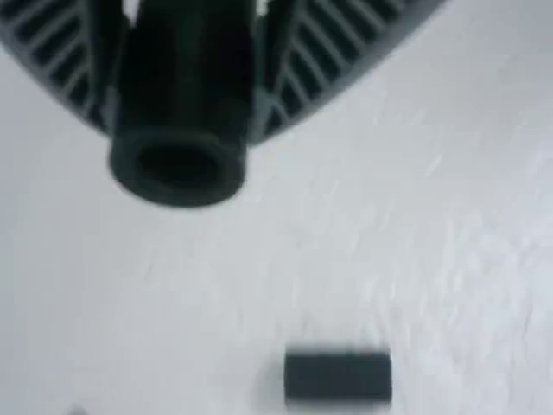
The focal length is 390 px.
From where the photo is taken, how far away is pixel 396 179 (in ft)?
0.931

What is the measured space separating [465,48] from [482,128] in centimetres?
5.8

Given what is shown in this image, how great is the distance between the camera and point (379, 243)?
0.286m

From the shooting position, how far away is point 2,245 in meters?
0.258

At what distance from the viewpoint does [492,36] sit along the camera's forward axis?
28.1cm

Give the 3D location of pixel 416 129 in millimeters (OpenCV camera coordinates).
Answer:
(94, -57, 282)

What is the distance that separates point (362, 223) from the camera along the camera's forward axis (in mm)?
284

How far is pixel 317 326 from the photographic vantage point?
0.284 metres

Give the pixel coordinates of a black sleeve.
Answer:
(177,129)

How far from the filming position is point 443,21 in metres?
0.276

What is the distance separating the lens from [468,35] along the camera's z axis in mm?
279

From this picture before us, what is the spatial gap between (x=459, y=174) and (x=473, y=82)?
66mm

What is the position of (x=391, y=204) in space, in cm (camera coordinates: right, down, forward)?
(7.7, -0.2, 28.5)
